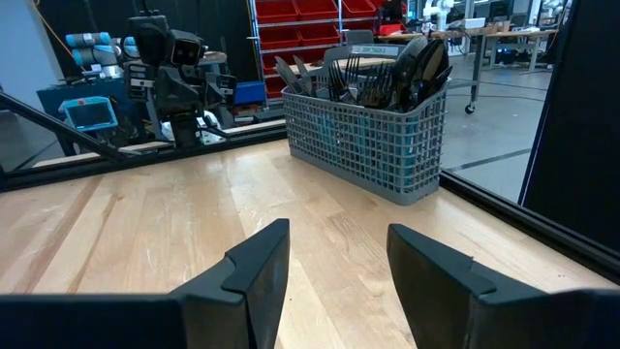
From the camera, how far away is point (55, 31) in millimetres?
2948

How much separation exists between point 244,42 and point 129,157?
11.121 ft

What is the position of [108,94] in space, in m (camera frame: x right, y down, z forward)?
(-1.535, -0.615, 2.352)

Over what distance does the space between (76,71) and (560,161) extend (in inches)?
152.88

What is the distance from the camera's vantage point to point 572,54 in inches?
46.59

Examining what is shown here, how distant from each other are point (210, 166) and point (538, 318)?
63.8cm

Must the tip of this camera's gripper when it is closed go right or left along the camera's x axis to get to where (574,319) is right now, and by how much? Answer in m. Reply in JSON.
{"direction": "right", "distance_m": 0.023}

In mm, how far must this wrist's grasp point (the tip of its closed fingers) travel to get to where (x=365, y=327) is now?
193

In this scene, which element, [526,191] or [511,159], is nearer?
[526,191]

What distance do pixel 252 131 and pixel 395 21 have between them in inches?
164.17

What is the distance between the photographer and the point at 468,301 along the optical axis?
0.199ft

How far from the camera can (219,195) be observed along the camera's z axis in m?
0.513

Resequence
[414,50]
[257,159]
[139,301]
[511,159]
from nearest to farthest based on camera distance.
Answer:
1. [139,301]
2. [414,50]
3. [257,159]
4. [511,159]

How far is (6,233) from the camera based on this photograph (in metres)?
0.456

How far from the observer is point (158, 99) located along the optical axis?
494 millimetres

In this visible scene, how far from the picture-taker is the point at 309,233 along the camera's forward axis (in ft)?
1.304

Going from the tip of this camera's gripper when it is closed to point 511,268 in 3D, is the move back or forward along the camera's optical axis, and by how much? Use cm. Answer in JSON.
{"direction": "forward", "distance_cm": 20.2}

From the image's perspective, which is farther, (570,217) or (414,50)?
(570,217)

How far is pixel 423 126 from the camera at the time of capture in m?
0.396

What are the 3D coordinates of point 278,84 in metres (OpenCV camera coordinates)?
(-0.395, -1.070, 3.691)

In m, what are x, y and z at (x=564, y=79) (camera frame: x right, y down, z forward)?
(0.996, -0.379, 1.227)

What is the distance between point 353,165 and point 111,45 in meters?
2.632

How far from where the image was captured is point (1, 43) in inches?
127.84

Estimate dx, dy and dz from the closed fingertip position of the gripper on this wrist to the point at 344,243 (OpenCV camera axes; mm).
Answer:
(27, 61, 262)

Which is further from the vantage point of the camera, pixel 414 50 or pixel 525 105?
pixel 525 105

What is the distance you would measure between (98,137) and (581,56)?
9.725 feet

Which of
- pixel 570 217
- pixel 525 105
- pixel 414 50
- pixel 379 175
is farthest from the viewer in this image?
pixel 525 105
